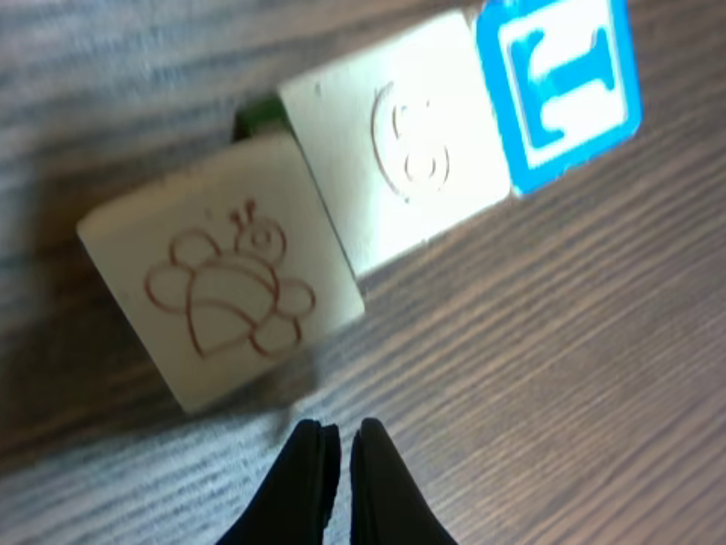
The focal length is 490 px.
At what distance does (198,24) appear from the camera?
84 millimetres

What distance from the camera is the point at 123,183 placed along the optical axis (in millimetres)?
84

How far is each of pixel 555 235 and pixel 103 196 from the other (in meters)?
0.10

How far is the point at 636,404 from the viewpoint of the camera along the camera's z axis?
0.515ft

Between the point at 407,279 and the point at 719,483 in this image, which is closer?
the point at 407,279

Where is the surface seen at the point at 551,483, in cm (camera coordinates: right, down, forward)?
(5.5, 6.2, 14.9)

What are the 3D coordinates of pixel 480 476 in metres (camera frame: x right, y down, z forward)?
(0.032, 0.055, 0.136)

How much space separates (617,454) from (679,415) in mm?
28

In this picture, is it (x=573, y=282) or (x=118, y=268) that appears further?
(x=573, y=282)

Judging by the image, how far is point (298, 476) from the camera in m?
0.07

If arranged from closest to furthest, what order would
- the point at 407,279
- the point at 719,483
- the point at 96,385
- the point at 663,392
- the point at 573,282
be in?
1. the point at 96,385
2. the point at 407,279
3. the point at 573,282
4. the point at 663,392
5. the point at 719,483

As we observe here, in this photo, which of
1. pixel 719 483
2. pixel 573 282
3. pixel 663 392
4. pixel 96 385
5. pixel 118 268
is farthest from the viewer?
pixel 719 483

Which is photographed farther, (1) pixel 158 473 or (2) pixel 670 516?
(2) pixel 670 516

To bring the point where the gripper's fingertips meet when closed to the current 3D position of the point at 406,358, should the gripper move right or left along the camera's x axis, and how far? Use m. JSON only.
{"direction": "right", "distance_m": 0.018}

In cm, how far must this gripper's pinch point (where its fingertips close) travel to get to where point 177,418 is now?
3.0

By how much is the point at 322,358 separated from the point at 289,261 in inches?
1.73

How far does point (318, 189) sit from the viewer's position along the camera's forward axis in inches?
2.72

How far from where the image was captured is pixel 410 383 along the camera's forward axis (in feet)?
0.39

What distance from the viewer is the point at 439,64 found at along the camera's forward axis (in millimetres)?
72

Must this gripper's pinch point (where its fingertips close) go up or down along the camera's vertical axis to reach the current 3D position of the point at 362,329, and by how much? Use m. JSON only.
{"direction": "up", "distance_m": 0.021}

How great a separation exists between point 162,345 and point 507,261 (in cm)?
8.7

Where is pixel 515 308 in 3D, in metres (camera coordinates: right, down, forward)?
(0.038, 0.009, 0.128)

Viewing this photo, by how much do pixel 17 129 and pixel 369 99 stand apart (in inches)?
2.28

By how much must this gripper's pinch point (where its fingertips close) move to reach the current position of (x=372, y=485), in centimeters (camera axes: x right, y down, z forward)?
(0.9, -0.4, -2.6)

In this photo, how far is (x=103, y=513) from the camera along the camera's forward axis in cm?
9.5

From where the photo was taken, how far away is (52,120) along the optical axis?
78mm

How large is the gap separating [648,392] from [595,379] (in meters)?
0.03
